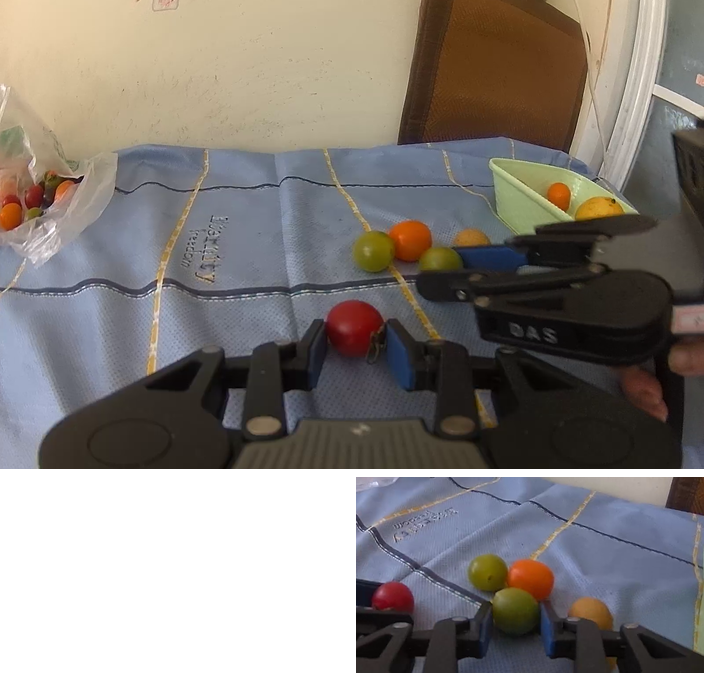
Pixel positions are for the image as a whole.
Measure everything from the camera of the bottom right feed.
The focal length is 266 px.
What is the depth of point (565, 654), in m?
0.095
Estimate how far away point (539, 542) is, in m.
0.254
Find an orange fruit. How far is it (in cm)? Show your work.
Pixel: (530, 578)
Opposite edges: (509, 567), (553, 588)
Apparent size = sqrt((553 - 509)^2 + (588 - 567)^2) = 49 px
Real size ≈ 3.3 cm
Distance from the camera = focal length * real size / apparent size = 266 * 3.3 / 49 = 17.9 cm
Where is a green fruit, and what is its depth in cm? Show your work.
Pixel: (487, 572)
Opposite edges: (467, 573), (507, 573)
Apparent size = 507 - 467 = 40 px
Real size ≈ 2.9 cm
Distance from the camera = focal length * real size / apparent size = 266 * 2.9 / 40 = 19.3 cm
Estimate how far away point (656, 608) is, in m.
0.181
